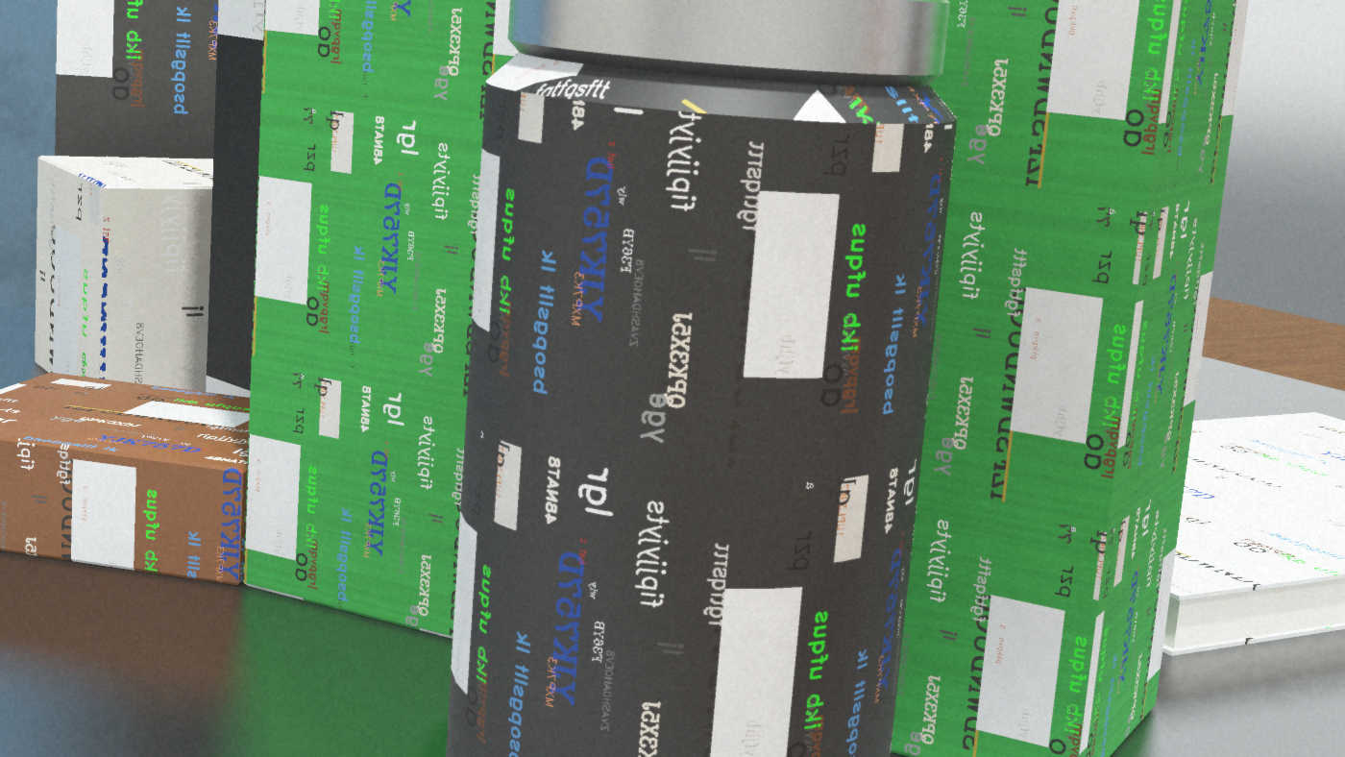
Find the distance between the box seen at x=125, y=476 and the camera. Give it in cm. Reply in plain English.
That's 46.1 centimeters.
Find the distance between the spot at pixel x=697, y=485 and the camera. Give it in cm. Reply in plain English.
That's 29.9 centimeters.
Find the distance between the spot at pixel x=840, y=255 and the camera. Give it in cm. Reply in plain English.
That's 29.7 centimeters.
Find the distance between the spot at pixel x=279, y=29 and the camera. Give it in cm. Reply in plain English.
That's 43.4 centimeters.
